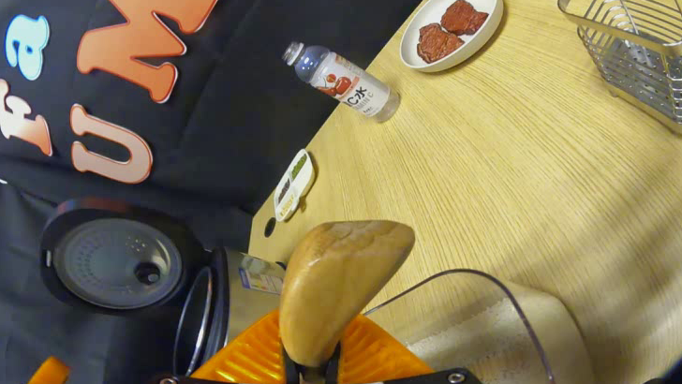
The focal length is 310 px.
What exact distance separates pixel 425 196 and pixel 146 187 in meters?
0.84

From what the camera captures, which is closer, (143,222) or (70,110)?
(143,222)

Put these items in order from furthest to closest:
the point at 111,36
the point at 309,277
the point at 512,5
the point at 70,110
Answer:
the point at 70,110 → the point at 111,36 → the point at 512,5 → the point at 309,277

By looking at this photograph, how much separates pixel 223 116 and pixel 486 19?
616mm

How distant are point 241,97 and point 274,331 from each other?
65.6 centimetres

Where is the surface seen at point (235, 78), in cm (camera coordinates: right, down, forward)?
(-23.5, -29.2, 60.7)

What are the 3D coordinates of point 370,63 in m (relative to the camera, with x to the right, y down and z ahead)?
(0.073, -0.326, 0.620)

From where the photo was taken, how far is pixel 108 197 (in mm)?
770

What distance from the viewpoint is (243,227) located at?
3.192 feet

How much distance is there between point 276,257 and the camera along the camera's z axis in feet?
2.06

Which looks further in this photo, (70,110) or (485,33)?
(70,110)

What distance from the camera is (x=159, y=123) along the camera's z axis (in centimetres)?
65.2

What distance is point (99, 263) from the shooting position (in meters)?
0.31

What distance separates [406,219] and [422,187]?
4.6 centimetres

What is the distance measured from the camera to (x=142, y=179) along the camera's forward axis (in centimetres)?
77.0

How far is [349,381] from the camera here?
0.269 feet

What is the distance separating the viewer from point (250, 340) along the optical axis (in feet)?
0.33

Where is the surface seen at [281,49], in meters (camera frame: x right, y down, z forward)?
(-0.123, -0.350, 0.574)

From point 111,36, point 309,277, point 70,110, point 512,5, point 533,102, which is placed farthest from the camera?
point 70,110

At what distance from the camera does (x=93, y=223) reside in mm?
278

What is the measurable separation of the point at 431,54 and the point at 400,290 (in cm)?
36.3

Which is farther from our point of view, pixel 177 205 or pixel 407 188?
pixel 177 205

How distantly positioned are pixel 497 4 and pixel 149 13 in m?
0.67
